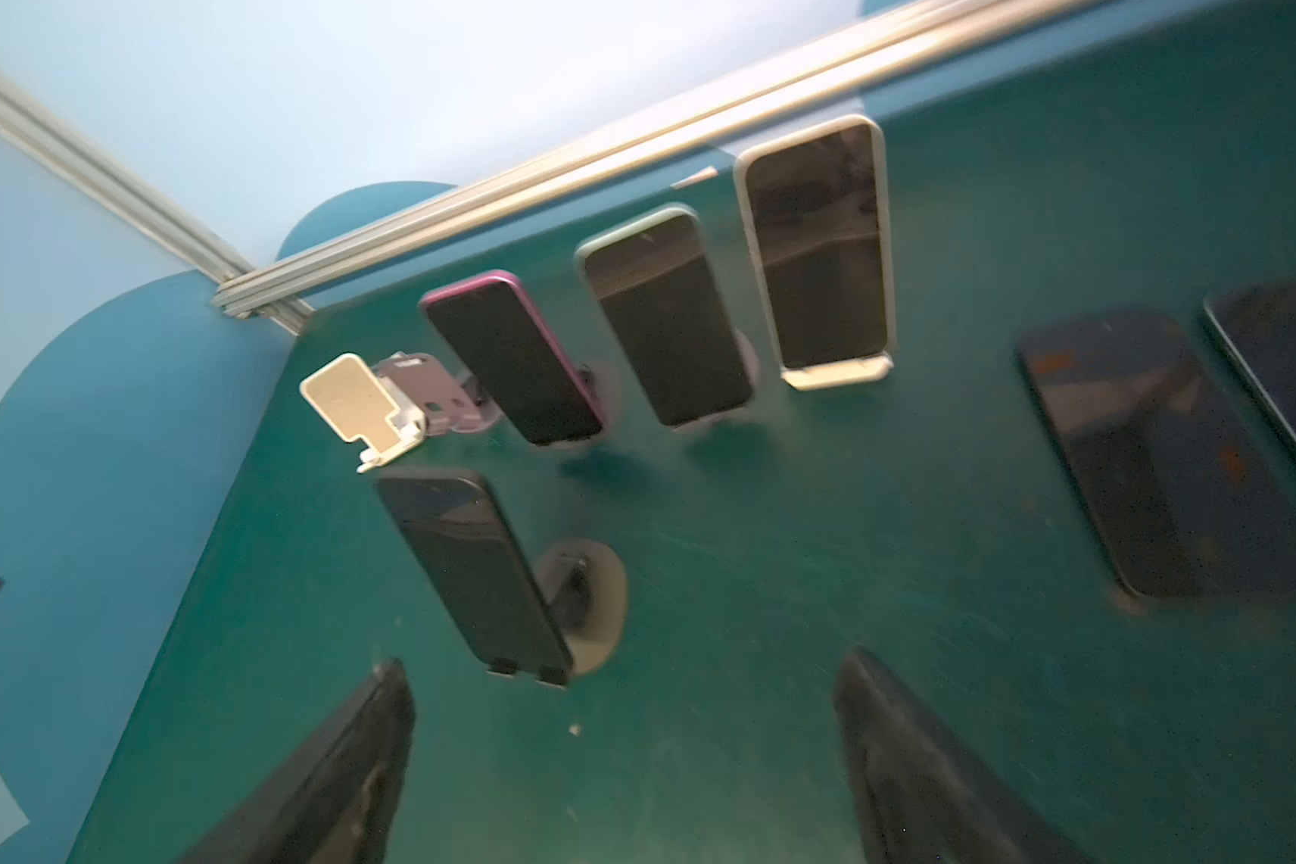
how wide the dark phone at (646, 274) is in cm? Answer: Somewhere near 6.6 centimetres.
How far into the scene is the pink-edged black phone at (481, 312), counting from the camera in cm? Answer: 31.5 centimetres.
